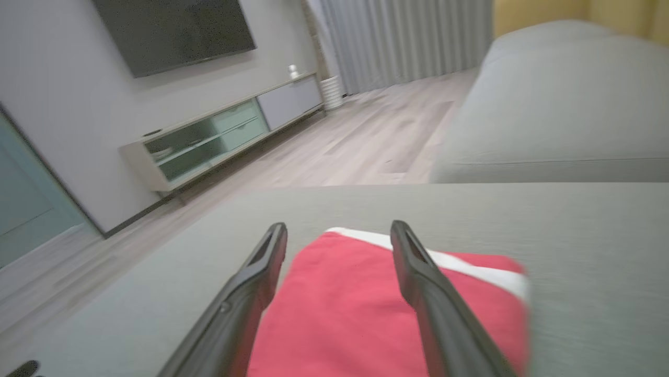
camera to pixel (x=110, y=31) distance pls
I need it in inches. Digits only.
62.9
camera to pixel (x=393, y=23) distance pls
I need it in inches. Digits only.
122.6
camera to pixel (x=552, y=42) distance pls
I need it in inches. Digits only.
39.9
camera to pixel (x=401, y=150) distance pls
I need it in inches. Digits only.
58.8
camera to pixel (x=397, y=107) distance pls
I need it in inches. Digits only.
94.2
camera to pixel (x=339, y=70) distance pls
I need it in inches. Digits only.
149.1
